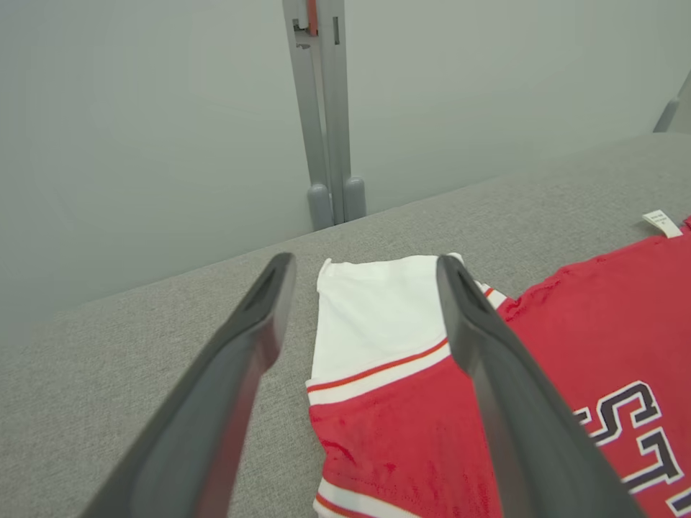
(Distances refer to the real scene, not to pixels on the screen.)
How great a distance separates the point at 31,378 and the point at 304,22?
49.6cm

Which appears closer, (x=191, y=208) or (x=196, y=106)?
(x=196, y=106)

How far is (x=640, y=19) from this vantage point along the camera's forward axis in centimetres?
64.0

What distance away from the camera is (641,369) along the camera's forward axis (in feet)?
0.728

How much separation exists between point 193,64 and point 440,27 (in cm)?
37.0

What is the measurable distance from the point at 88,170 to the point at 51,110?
3.46 inches

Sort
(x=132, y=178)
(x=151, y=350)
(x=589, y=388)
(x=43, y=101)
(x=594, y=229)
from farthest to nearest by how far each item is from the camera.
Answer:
(x=132, y=178)
(x=43, y=101)
(x=594, y=229)
(x=151, y=350)
(x=589, y=388)

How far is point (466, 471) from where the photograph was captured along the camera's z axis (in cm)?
19.0

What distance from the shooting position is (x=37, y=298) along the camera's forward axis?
58.6 cm

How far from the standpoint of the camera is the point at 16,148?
437 mm

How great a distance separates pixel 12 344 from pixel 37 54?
33.0 centimetres

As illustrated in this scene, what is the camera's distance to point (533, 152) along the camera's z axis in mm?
788

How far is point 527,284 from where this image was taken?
27.8 centimetres

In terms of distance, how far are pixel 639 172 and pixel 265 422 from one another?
0.467 metres

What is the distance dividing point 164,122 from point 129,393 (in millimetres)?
386

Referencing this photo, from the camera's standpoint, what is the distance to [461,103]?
0.629 metres

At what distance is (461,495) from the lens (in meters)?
0.184

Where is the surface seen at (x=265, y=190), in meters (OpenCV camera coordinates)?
(-0.140, -0.122, 0.614)

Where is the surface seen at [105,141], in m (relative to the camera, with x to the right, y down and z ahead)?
(-0.329, -0.162, 0.472)

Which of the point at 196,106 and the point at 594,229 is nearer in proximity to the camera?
the point at 594,229

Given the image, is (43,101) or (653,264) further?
(43,101)

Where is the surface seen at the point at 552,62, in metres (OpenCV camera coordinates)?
(0.398, -0.378, 0.639)

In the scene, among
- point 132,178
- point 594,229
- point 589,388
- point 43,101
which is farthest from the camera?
point 132,178
